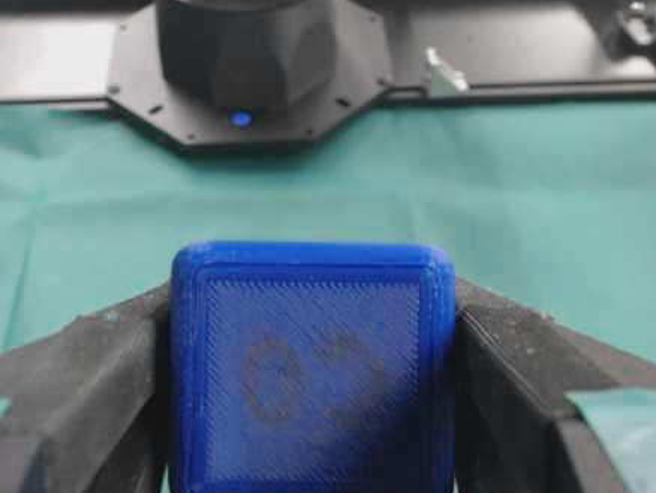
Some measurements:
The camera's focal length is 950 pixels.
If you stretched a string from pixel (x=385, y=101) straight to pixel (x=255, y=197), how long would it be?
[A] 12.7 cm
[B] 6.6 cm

[A] 12.7 cm

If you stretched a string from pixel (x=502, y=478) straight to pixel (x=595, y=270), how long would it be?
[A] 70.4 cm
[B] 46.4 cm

[B] 46.4 cm

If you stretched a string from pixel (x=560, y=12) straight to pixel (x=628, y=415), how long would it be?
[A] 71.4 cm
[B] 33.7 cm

[A] 71.4 cm

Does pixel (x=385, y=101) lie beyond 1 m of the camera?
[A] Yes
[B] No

[B] No

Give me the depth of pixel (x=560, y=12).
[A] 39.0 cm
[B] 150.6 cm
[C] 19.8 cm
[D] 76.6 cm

[D] 76.6 cm

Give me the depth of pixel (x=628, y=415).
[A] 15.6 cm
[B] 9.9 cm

[B] 9.9 cm

